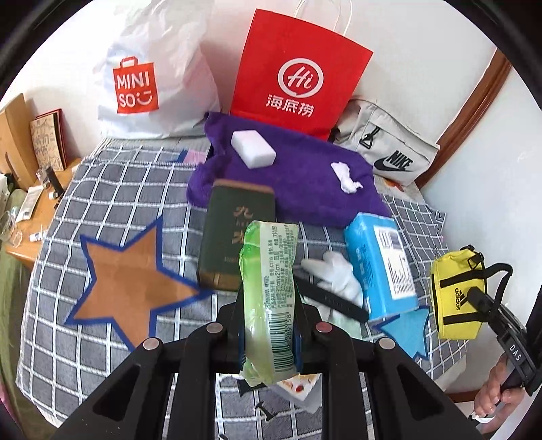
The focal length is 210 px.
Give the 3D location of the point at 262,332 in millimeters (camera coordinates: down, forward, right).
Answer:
(38, 76, -2)

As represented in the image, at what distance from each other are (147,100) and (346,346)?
1.226 ft

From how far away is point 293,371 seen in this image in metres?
0.076

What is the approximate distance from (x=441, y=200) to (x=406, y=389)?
0.815m

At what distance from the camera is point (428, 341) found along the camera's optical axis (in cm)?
27.1

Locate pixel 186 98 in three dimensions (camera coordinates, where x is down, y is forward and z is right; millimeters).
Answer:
(-220, 264, -131)

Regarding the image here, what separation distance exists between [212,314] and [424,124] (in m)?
0.792

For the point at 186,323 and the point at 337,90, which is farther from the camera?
the point at 337,90

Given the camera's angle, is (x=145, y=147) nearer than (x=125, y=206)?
No

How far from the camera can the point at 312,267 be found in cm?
27.1

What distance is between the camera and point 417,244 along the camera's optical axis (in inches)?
15.83

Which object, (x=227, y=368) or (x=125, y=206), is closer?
(x=227, y=368)

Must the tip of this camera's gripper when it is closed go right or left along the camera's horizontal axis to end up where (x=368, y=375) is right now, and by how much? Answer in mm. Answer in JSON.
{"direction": "right", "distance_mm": 40}

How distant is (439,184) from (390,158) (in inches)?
14.57

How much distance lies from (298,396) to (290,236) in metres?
0.205

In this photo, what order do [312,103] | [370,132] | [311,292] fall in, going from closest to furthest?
1. [311,292]
2. [312,103]
3. [370,132]

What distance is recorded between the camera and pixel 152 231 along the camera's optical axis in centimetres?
24.6

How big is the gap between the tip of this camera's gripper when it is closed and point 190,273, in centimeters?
14.0

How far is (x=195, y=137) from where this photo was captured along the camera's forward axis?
0.362 meters

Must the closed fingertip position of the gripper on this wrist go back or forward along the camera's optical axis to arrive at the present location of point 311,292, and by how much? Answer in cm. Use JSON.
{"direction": "forward", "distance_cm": 11.9}

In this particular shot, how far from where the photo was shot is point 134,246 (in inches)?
8.95

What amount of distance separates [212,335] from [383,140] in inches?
20.59

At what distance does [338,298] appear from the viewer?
0.250 meters

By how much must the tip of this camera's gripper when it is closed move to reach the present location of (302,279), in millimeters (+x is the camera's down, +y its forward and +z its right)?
(21, 128, 44)

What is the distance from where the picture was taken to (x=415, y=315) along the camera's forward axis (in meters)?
0.290

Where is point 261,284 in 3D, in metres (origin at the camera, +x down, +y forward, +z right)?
(0.020, 0.082, -0.002)

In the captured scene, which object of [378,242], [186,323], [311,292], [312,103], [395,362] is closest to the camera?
[395,362]
